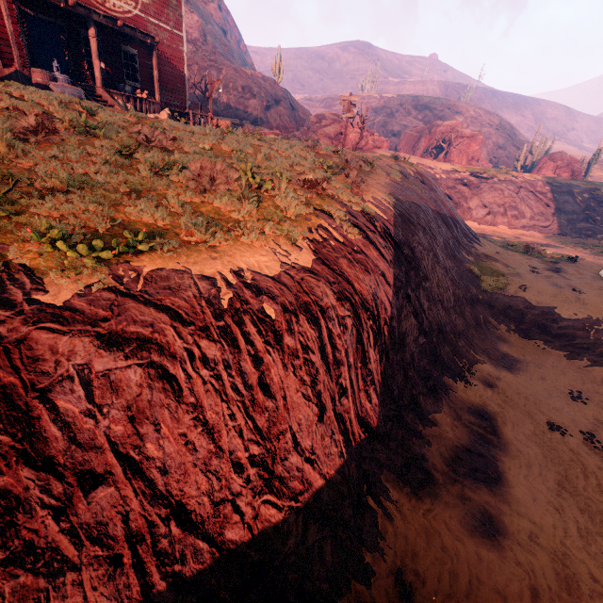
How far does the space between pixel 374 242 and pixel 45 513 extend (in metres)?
8.66

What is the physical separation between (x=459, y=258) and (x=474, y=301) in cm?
299

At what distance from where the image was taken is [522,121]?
3078 inches

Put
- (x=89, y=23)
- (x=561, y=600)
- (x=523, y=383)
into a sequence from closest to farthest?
(x=561, y=600), (x=523, y=383), (x=89, y=23)

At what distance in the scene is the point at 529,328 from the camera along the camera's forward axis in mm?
14109

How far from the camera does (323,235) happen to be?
305 inches

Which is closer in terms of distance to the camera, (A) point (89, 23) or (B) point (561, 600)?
(B) point (561, 600)

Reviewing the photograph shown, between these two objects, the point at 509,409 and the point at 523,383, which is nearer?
the point at 509,409

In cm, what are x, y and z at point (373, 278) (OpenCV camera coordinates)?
(190, -61, 793)

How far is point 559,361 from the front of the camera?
1254 centimetres

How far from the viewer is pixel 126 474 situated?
370 centimetres

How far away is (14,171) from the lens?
19.5ft

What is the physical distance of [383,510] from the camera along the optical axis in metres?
6.17

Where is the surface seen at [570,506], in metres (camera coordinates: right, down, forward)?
(6.20, 4.72, 6.95)

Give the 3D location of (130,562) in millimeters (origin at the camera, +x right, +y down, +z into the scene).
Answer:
(-2076, 3163, 3660)

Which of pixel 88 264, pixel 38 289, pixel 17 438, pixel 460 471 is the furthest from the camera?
pixel 460 471

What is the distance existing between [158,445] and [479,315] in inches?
564

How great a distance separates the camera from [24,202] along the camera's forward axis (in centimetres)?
502

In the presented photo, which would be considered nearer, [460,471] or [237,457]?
[237,457]

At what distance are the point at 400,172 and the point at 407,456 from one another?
16546 millimetres

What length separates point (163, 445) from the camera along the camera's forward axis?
3969mm

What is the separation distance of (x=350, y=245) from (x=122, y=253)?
17.5 feet

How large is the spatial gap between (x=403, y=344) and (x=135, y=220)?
24.9ft
